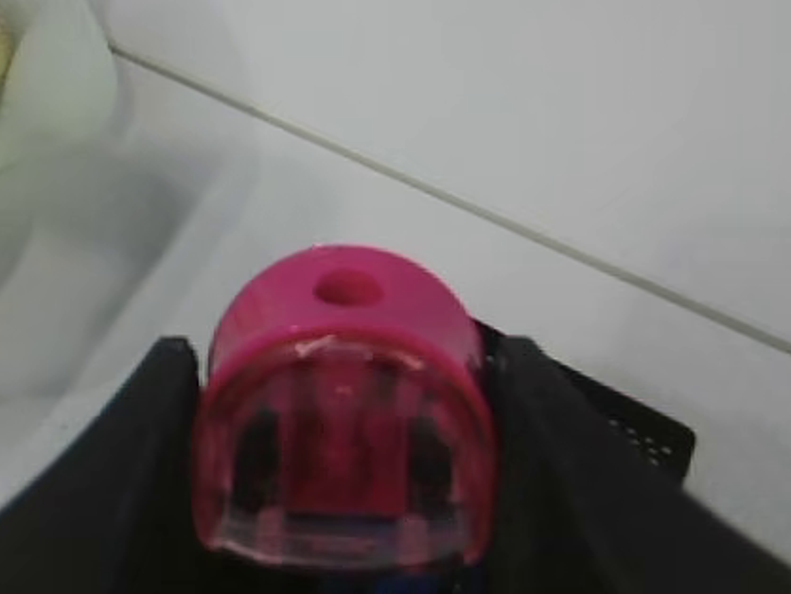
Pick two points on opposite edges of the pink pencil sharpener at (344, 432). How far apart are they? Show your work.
True size ≈ 3.9 cm
Edges: (344, 246), (344, 568)
Apparent size = 568 - 246 = 322 px
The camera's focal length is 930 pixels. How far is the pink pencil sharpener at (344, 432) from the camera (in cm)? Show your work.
Depth = focal length · true size / apparent size = 930 · 3.9 / 322 = 11.3 cm
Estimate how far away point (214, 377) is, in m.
0.108
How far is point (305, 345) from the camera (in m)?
0.104
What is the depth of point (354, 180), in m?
0.313
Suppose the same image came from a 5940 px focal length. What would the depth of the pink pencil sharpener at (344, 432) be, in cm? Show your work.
Depth = focal length · true size / apparent size = 5940 · 3.9 / 322 = 71.9 cm
